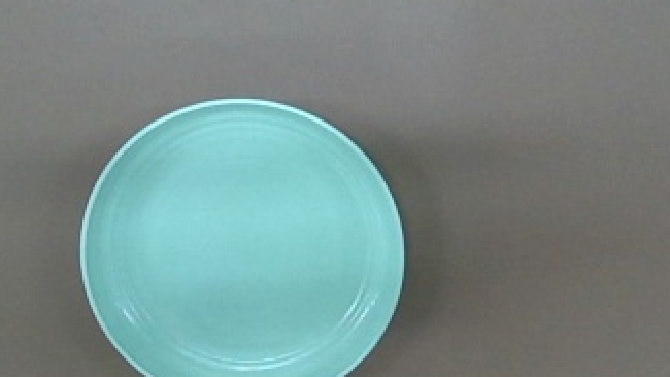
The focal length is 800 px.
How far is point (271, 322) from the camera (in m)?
0.52
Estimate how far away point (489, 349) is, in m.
0.53
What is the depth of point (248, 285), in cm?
51.5
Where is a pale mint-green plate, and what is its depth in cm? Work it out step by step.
Position in the image: (244, 252)
Endpoints: (81, 253), (403, 253)
Span in the image = 403 - 81 = 322 px
True span ≈ 19.7 cm
Depth = focal length × true span / span in the image = 800 × 19.7 / 322 = 48.9 cm
